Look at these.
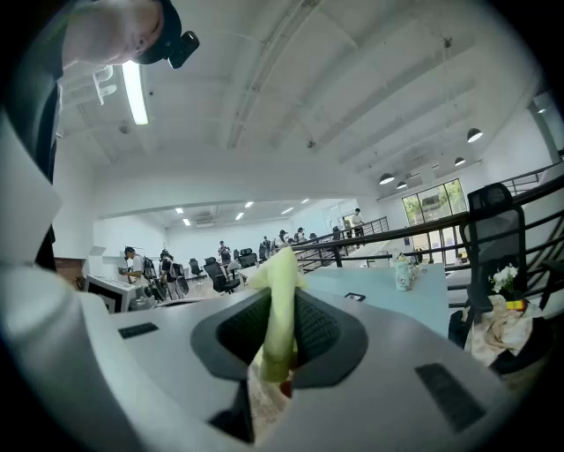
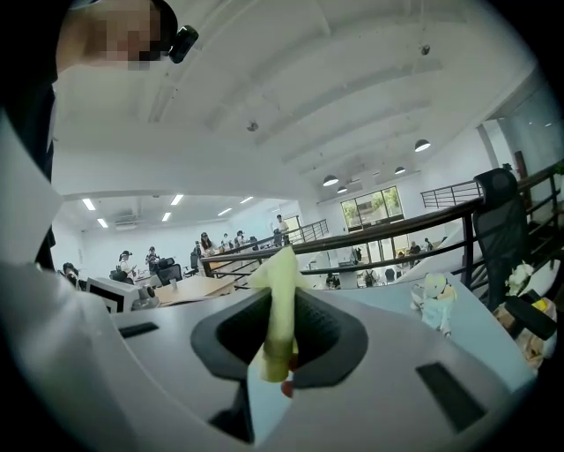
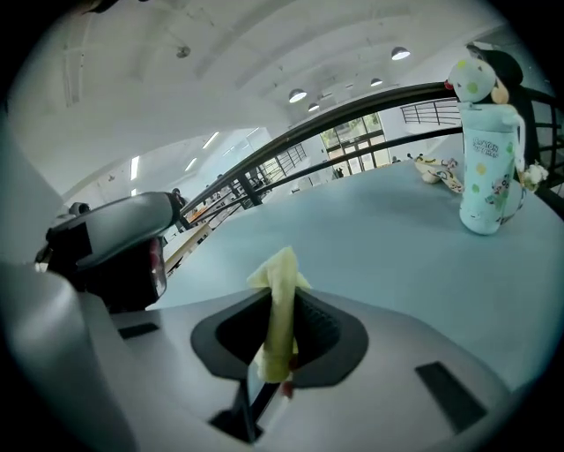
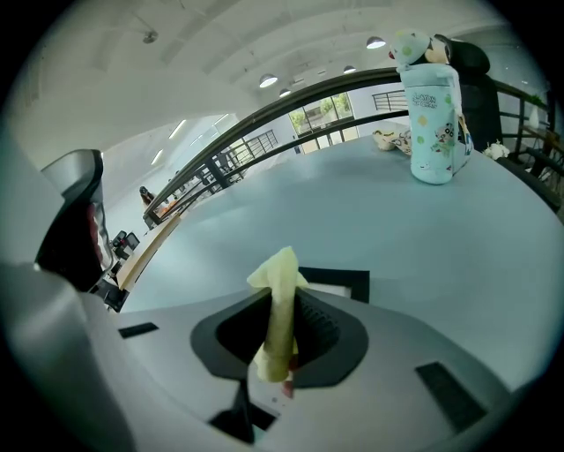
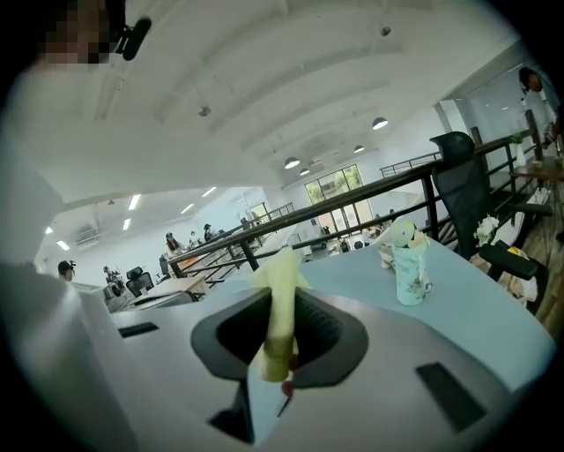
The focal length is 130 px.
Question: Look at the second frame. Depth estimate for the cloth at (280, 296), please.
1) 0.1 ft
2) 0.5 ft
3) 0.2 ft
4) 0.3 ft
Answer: 4) 0.3 ft

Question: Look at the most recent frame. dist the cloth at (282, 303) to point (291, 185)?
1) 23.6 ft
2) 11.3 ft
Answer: 1) 23.6 ft

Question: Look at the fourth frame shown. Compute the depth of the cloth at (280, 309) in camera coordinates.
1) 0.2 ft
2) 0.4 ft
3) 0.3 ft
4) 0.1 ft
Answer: 3) 0.3 ft

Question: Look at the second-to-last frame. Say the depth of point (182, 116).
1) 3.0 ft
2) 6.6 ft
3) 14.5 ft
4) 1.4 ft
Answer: 2) 6.6 ft

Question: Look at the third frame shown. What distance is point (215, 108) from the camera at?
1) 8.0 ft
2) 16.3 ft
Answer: 1) 8.0 ft

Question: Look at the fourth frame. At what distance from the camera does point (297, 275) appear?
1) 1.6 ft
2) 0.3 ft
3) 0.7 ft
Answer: 2) 0.3 ft

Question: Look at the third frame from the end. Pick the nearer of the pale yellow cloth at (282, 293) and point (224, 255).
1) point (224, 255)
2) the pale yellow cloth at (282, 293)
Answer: 2) the pale yellow cloth at (282, 293)

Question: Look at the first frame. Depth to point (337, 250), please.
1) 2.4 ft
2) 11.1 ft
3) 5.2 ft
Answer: 3) 5.2 ft

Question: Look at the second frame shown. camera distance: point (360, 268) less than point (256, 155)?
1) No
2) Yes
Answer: 2) Yes

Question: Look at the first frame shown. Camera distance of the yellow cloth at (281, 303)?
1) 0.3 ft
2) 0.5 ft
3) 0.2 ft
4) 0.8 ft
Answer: 1) 0.3 ft

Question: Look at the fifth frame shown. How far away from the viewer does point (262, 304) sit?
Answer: 0.3 ft.

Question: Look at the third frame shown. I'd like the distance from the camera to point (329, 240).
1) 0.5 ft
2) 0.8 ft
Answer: 2) 0.8 ft

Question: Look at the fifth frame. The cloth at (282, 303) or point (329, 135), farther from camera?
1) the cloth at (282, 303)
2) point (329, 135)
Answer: 2) point (329, 135)

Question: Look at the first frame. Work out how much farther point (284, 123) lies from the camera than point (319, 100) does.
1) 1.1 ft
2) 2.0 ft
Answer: 2) 2.0 ft

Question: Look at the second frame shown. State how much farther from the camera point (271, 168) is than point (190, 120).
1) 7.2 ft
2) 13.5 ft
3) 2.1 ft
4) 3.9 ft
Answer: 1) 7.2 ft

